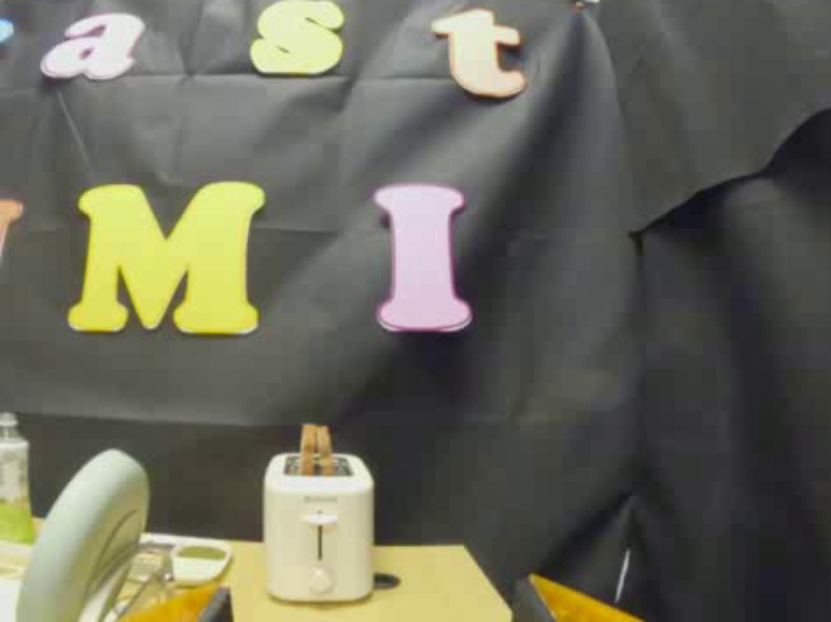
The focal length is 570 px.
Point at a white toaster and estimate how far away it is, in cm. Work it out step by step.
Position in the image: (315, 501)
Opposite edges: (264, 527), (373, 527)
Size in pixels = 373 - 264 = 109 px
True size ≈ 11.4 cm
Depth = focal length × true size / size in pixels = 570 × 11.4 / 109 = 59.6 cm
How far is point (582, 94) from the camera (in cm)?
95.1
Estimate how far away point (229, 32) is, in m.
0.88
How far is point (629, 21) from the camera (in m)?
0.82
